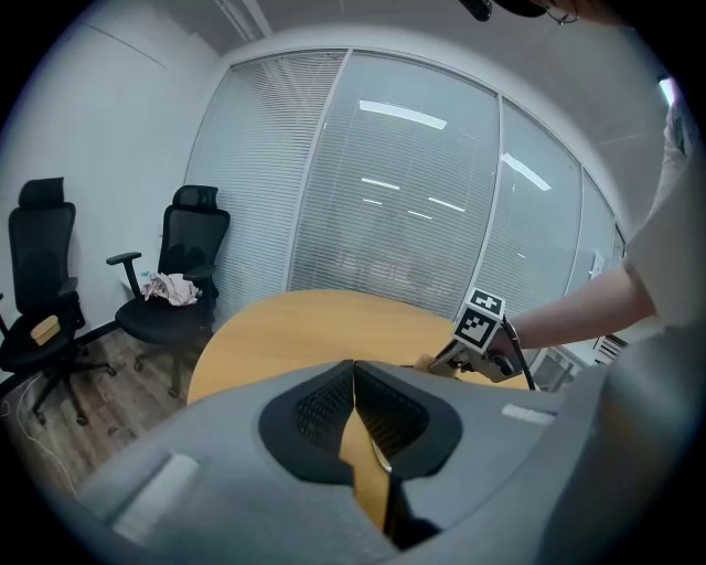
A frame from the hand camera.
<question>Estimate the camera's range to the spot at pixel <402, 253>. (in cm) Reply in plain English.</question>
<answer>The range from the camera to the spot at pixel <402, 253> is 91.8 cm.</answer>
<question>From the spot at pixel <287, 310>, how far is the spot at pixel <224, 212> (cm)? Reply in plain English.</question>
<answer>The vector from the spot at pixel <287, 310> to the spot at pixel <224, 212> has a length of 91.4 cm.</answer>
<question>What is the distance between the camera and the spot at pixel <287, 310> (cm)? Reply in plain English.</question>
<answer>From where the picture was taken, the spot at pixel <287, 310> is about 51.3 cm away.</answer>
